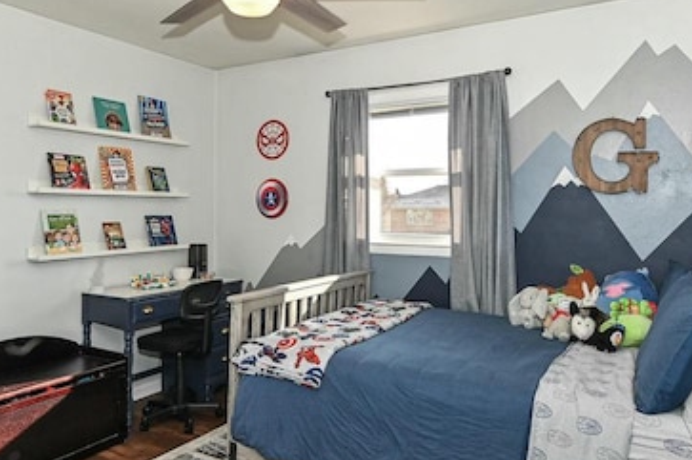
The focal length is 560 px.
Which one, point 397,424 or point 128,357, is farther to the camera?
point 128,357

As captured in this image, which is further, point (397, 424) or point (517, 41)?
point (517, 41)

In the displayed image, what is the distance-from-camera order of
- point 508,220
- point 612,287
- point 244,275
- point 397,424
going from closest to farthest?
point 397,424 → point 612,287 → point 508,220 → point 244,275

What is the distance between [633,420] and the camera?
1.90 m

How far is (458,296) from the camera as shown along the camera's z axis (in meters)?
3.62

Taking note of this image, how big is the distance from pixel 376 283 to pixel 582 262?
1.35 metres

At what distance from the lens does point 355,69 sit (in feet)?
13.3

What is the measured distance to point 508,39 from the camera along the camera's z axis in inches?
139

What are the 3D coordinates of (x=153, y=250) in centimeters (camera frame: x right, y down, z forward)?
(-143, 15, 410)

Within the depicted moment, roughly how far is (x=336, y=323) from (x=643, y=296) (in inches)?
59.8

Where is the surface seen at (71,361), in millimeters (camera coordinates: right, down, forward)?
(-1592, 756, 3214)

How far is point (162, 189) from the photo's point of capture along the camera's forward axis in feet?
13.7

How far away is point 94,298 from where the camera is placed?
3554mm

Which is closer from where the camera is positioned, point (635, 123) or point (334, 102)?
point (635, 123)

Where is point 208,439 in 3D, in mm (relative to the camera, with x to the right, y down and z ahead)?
(-802, 1212, 3276)

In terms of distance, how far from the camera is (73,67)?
11.7ft

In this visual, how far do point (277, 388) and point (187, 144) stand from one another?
2412mm

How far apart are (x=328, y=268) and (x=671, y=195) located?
2154 mm

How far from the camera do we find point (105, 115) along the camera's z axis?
12.3 ft

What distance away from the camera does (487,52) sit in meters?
3.60

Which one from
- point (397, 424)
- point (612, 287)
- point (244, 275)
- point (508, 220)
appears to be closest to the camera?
point (397, 424)

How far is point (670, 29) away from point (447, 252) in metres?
1.78

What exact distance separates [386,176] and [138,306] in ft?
6.16
